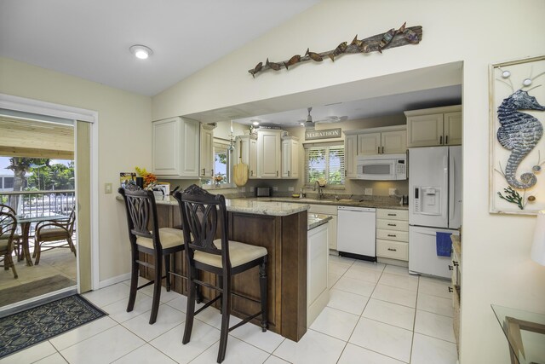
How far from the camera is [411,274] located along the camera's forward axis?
3391mm

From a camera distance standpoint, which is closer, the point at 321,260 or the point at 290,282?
the point at 290,282

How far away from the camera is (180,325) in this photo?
7.14ft

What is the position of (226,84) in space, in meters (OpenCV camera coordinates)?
(-0.51, -1.06, 2.64)

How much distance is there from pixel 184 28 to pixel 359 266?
3.75 meters

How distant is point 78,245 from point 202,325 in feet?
5.89

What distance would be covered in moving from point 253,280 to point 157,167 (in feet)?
7.12

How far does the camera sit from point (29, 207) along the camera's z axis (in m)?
3.60

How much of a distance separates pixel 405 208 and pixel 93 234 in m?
4.16

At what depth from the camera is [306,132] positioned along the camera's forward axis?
484 cm

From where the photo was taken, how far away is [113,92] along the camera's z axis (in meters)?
3.03

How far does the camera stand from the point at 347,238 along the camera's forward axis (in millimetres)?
4027

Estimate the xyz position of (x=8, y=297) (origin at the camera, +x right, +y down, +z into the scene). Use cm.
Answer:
(-281, 122, 257)

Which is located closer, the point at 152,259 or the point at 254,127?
the point at 152,259

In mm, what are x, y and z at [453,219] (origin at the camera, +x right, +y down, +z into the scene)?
(2365, 490, 3160)

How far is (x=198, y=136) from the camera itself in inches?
135

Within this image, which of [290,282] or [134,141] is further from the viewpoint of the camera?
[134,141]

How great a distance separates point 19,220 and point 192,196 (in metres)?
3.35

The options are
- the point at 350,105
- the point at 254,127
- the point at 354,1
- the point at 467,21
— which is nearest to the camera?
the point at 467,21

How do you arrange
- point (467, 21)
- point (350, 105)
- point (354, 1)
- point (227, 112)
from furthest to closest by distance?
point (350, 105) → point (227, 112) → point (354, 1) → point (467, 21)

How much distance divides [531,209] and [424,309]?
1538mm

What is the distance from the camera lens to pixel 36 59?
2.34m

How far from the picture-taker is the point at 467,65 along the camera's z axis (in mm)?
1535
